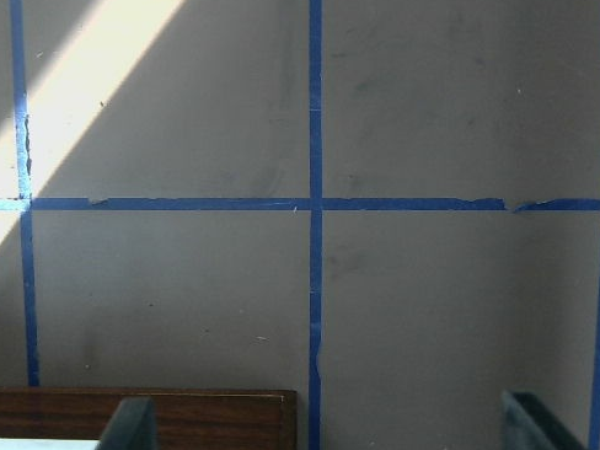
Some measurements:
Operator: Pixel (116, 362) or pixel (133, 437), farther from camera?
Robot: pixel (116, 362)
Operator: Find the depth of pixel (530, 235). Spell it out.
Robot: forty-seven centimetres
Operator: Where along the depth axis is pixel (111, 148), counting from the camera? Spell it out.
Robot: forty-six centimetres
Operator: Could you estimate how far pixel (514, 305) is from the camera? Spell it out.
Robot: forty-eight centimetres
Operator: What's the camera's distance to pixel (299, 424)? Spell it out.
Robot: fifty centimetres
Operator: Pixel (277, 128) is how far from the camera? Spell it out.
Robot: forty-six centimetres
Operator: In the actual world, pixel (299, 424) is how far from pixel (116, 362)? Spell it out.
Robot: seventeen centimetres
